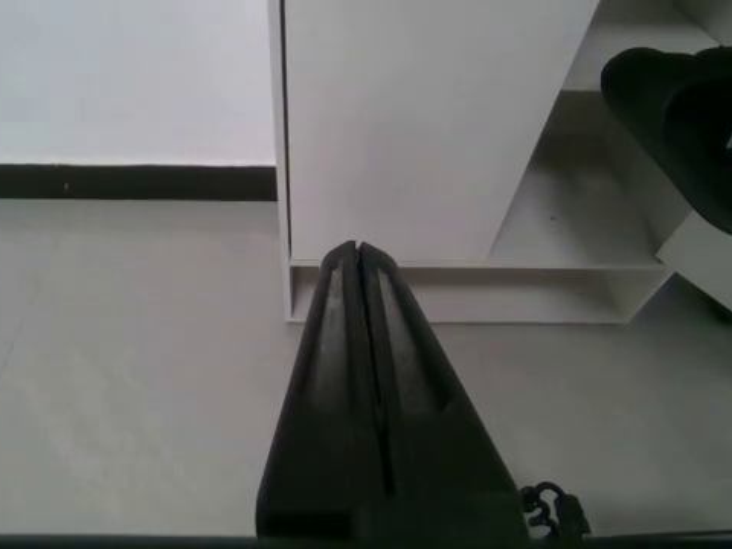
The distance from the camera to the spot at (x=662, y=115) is 33 centimeters.
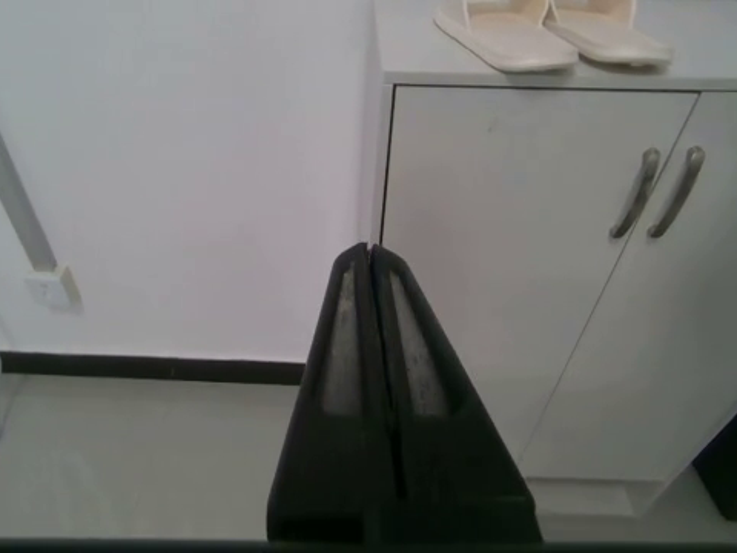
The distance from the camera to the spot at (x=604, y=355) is 57 centimeters.
